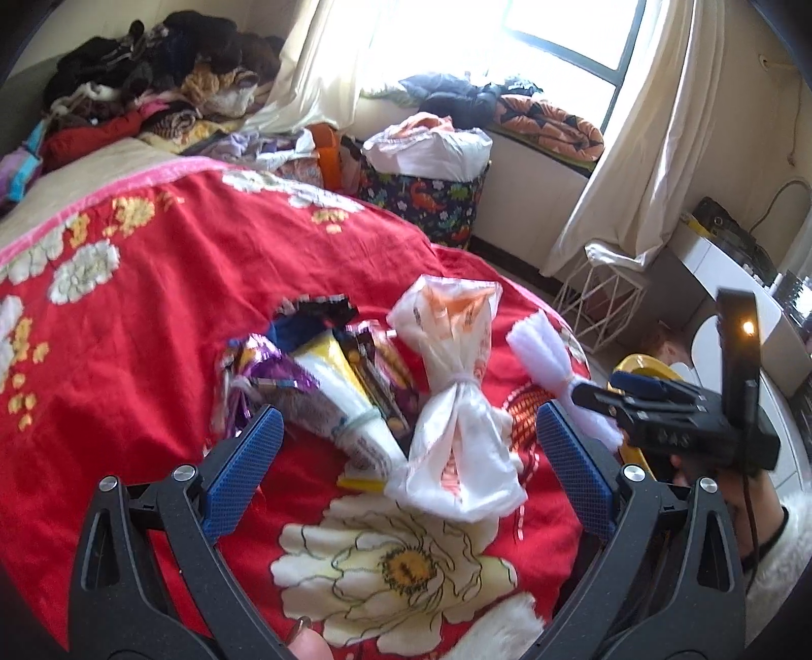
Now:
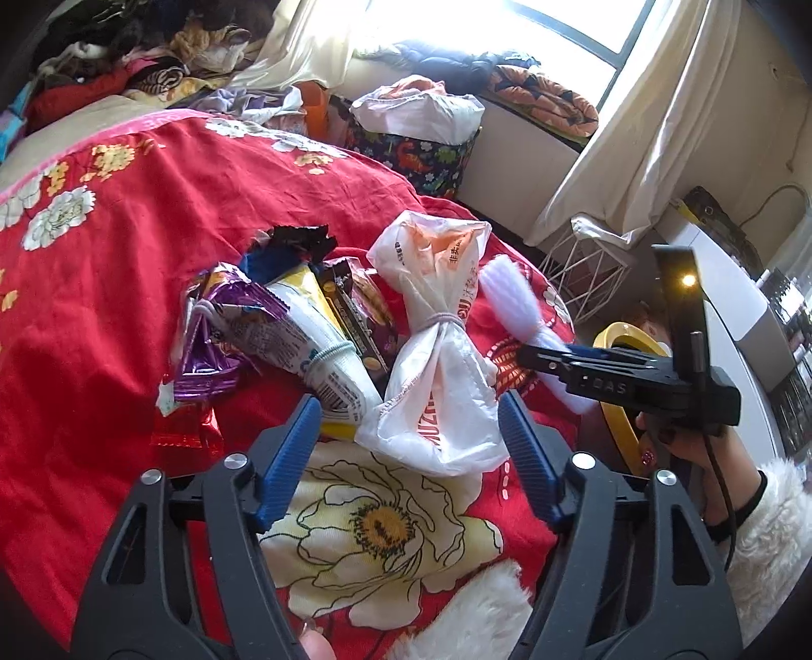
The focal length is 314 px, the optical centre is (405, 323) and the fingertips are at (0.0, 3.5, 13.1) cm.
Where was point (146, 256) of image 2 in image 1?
[176, 321]
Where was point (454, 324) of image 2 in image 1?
[470, 384]
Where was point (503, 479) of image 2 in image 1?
[518, 521]
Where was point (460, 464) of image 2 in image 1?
[479, 511]
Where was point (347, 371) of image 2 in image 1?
[374, 435]
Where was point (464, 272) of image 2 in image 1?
[478, 334]
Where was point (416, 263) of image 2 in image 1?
[434, 328]
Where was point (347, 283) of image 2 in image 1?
[370, 349]
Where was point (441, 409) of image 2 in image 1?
[461, 463]
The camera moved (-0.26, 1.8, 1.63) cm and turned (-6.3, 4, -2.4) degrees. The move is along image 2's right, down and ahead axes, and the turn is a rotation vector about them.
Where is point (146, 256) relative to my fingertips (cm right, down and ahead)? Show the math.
Match in image 1: (176, 321)
Lens distortion: too large to triangulate
Depth by eye: about 15.4 cm
Right of the camera: about -17.5 cm
Down from the camera: about -4.5 cm
From the fingertips = (right, down, depth) - fingertips = (-17.5, -4.5, 15.4) - (0.0, 3.5, 13.1) = (-17.5, -8.0, 2.3) cm
If I closed now, would that point be between the fingertips? no
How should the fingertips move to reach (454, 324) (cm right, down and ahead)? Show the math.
Match in image 1: (470, 384)
Lens distortion: too large to triangulate
Depth by eye: about 16.6 cm
Right of the camera = (x - centre x) * depth / focal length = (454 - 405) * 16.6 / 314 = 2.6 cm
Down from the camera = (y - centre y) * depth / focal length = (324 - 323) * 16.6 / 314 = 0.1 cm
From the fingertips = (right, down, depth) - fingertips = (2.6, 0.1, 16.6) - (0.0, 3.5, 13.1) = (2.6, -3.4, 3.5) cm
If I closed now, would that point be between the fingertips? no
